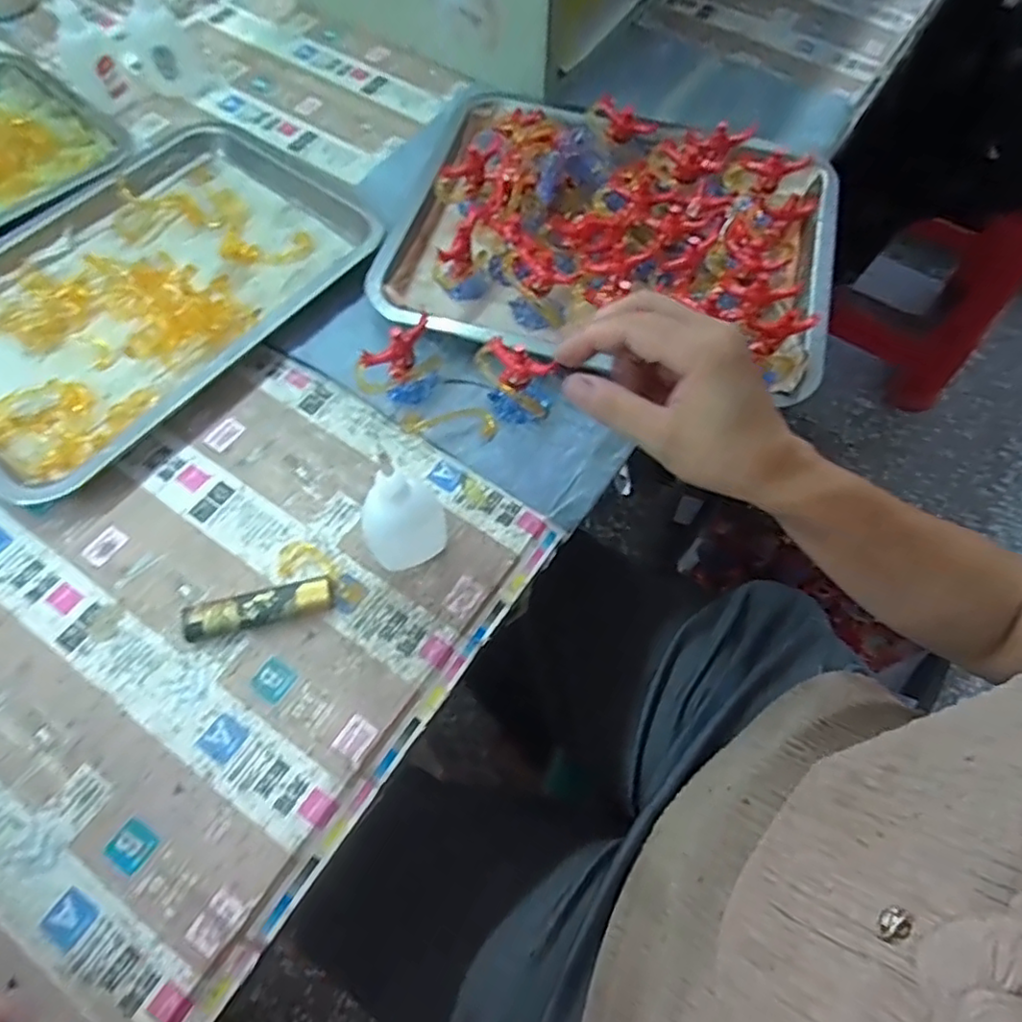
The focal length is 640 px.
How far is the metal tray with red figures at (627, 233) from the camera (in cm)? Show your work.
Opposite edges: (377, 256), (826, 347)
Real span ≈ 33.1 cm
Apparent span = √((826 − 377)² + (347 − 256)²) = 458 px
Depth = focal length × real span ÷ apparent span = 640 × 33.1 ÷ 458 = 46.3 cm
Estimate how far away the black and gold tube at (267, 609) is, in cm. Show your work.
Opposite edges: (181, 627), (334, 591)
Real span ≈ 8.7 cm
Apparent span = √((334 − 181)² + (627 − 591)²) = 157 px
Depth = focal length × real span ÷ apparent span = 640 × 8.7 ÷ 157 = 35.5 cm
